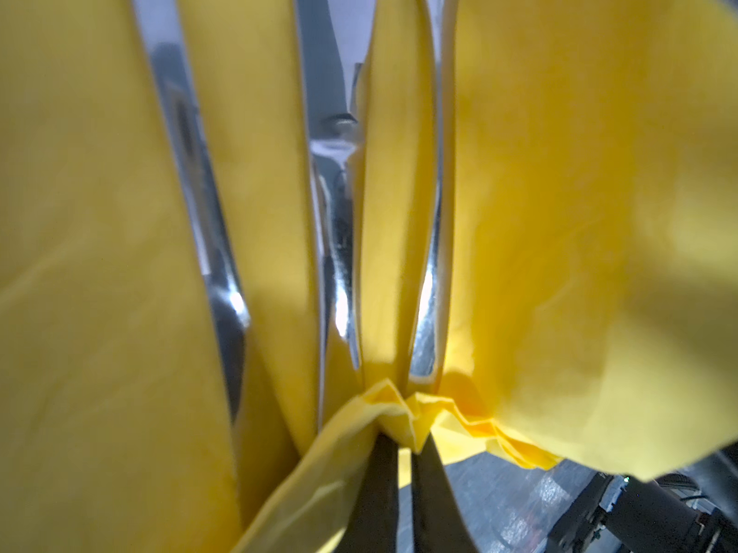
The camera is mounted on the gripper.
If I'm looking through this camera, how far away is pixel (x=56, y=202) in centimeters? Roughly is fine. Spell it out. -> Four centimetres.
What is the distance between the camera and pixel (x=333, y=404) in centimeters? Roughly is fine. Spell it out. -> Eight centimetres.
Is distance camera to pixel (x=306, y=430) smaller than 20 centimetres? -> Yes.
Say the depth of pixel (x=406, y=95). Answer in centimeters. Roughly is fine. Spell it out. -> Six centimetres.
Checking: how far is pixel (x=382, y=207) from my camera right now in centimeters? Roughly is fine. Spell it out. -> Seven centimetres.
Could you estimate how far pixel (x=453, y=85) is from the camera in centimeters? Roughly is fine. Spell it out. -> Six centimetres.
What distance is pixel (x=413, y=102) from the camera at in centimeters? Roughly is fine. Spell it out. -> Six centimetres.
